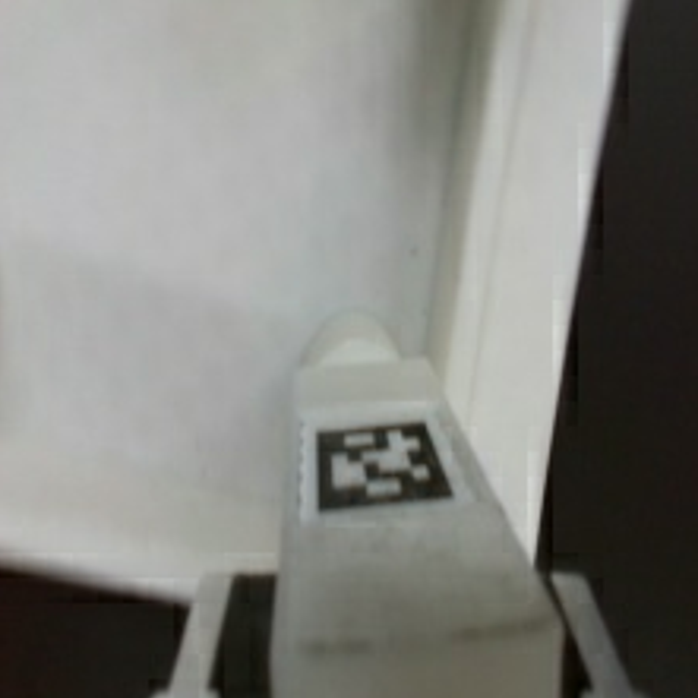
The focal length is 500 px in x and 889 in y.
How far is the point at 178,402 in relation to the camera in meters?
0.141

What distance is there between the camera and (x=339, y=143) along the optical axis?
136mm

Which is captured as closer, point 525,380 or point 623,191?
point 525,380

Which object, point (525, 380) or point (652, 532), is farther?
point (652, 532)

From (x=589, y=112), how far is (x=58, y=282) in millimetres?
136

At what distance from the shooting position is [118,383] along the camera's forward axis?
0.140 metres

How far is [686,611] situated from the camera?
0.517ft

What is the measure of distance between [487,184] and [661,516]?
0.092m

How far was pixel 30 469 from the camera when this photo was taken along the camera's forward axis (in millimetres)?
133

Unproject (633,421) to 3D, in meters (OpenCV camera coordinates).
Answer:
(0.085, 0.012, 0.149)

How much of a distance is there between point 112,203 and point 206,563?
60 millimetres

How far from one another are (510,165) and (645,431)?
0.075 m

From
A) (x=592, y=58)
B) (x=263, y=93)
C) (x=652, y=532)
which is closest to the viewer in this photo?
(x=592, y=58)

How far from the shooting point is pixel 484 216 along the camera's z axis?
0.113 m

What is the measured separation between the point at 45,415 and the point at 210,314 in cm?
4.8

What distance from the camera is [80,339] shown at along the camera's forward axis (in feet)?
0.454

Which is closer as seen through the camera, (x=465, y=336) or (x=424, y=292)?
(x=465, y=336)

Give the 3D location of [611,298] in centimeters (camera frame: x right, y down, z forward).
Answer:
(7.6, -0.8, 14.5)

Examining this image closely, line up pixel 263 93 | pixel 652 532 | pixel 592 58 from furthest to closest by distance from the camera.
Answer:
1. pixel 652 532
2. pixel 263 93
3. pixel 592 58

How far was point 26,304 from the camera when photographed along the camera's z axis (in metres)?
0.137

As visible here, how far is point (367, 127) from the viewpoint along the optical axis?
13.6 cm

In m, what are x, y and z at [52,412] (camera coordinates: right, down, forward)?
(-0.082, 0.010, 0.140)

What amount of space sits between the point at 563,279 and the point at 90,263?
0.122 meters
